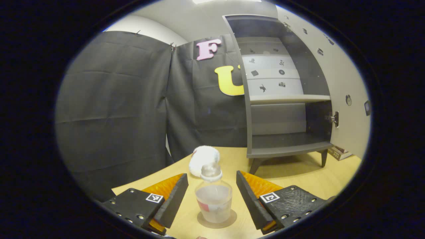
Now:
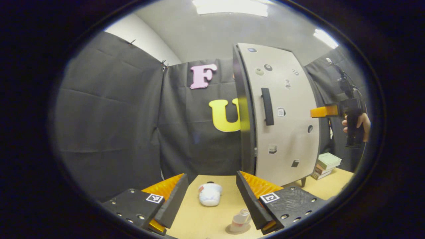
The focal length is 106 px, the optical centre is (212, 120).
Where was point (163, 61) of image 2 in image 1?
[171, 44]
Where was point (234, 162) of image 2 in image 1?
[241, 131]
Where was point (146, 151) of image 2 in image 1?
[152, 118]
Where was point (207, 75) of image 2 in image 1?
[212, 48]
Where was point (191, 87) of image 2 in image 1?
[197, 59]
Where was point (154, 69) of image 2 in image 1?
[163, 50]
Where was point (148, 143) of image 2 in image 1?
[155, 111]
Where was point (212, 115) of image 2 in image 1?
[218, 80]
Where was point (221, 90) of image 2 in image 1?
[227, 58]
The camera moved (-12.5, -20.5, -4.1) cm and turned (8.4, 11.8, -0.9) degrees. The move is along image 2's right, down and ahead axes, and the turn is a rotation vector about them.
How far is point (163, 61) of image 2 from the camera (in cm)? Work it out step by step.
Same point in image 1: (171, 44)
Lens distortion: too large to triangulate
Depth: about 114.4 cm
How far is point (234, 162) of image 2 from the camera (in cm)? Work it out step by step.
Same point in image 1: (241, 131)
Lens distortion: too large to triangulate
Depth: about 83.9 cm
